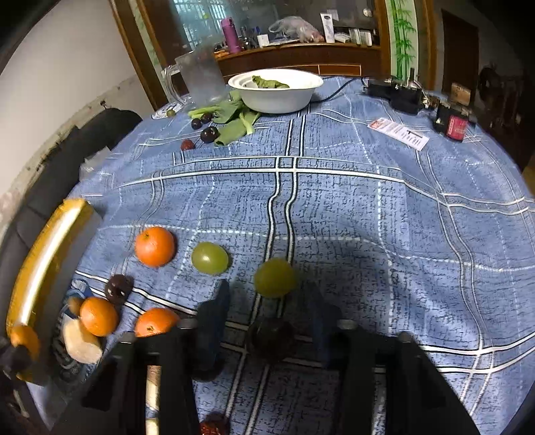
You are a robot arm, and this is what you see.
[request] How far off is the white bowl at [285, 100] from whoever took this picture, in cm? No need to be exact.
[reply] 25 cm
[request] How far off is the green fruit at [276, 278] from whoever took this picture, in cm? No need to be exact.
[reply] 12 cm
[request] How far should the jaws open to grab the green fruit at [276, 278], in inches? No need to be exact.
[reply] 1 in
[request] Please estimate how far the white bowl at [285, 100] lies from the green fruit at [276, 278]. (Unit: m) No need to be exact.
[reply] 0.25 m
